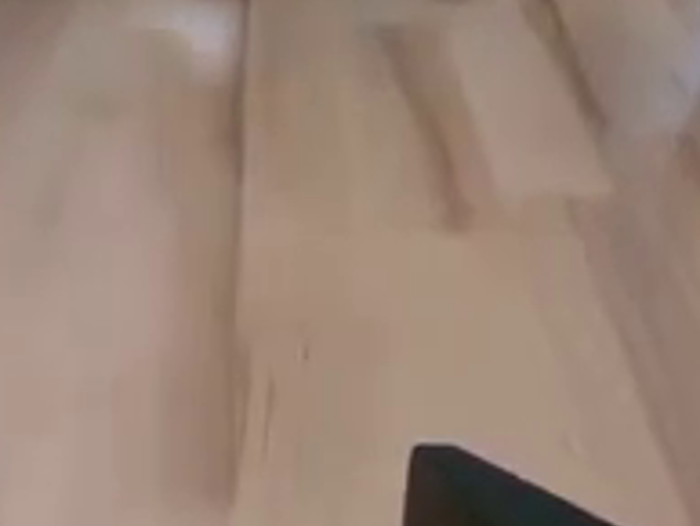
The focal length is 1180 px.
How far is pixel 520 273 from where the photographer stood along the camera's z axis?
0.411m

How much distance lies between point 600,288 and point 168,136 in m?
0.181

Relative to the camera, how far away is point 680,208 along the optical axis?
452 millimetres

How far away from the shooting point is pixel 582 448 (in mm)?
342

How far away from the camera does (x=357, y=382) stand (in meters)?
0.356

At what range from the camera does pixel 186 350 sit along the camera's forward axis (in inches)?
14.25

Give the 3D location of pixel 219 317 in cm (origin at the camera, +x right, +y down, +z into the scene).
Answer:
(-4.3, 1.8, 37.8)

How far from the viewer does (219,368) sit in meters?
0.356

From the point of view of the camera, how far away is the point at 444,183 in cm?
45.9

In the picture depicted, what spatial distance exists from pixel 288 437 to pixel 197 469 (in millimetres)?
28

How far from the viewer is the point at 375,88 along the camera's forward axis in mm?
526

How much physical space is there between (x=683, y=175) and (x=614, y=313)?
0.322 ft

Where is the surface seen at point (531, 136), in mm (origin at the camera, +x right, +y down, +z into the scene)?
(68, -50, 494)

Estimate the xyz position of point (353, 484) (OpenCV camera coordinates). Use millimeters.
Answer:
(-1, 59, 321)

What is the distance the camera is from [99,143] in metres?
0.473
